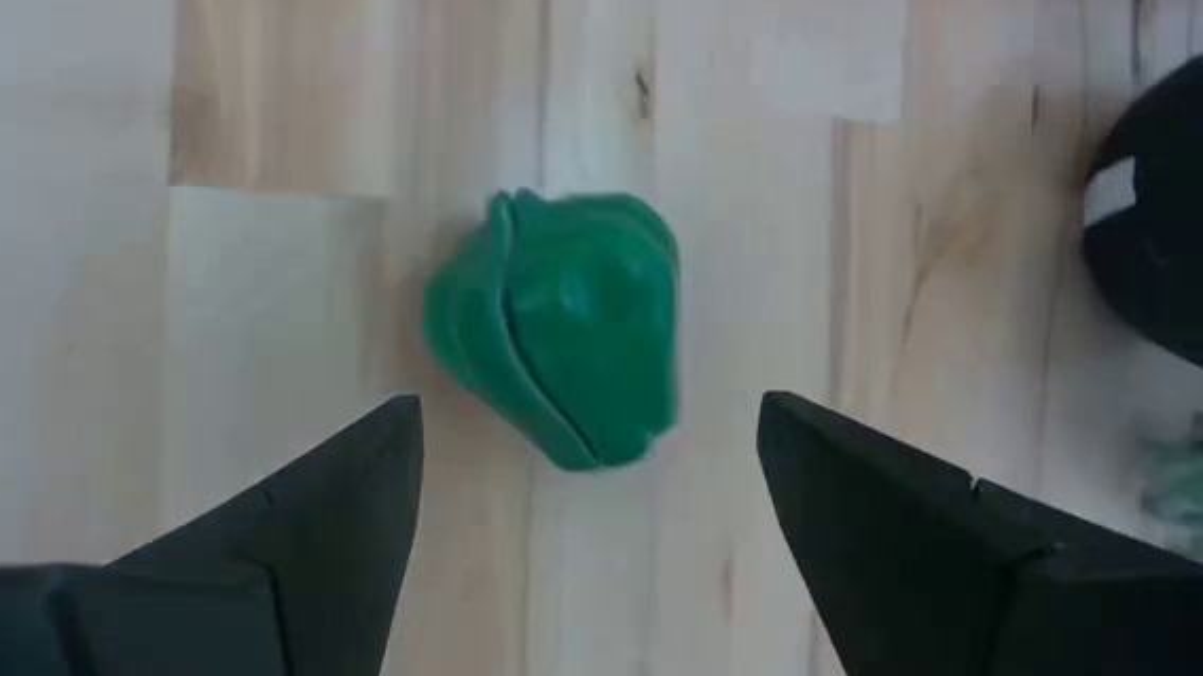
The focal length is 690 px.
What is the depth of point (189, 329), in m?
0.141
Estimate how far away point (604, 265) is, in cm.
11.9
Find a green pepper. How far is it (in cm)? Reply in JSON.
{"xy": [555, 287], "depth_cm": 11.6}
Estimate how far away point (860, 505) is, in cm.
7.8
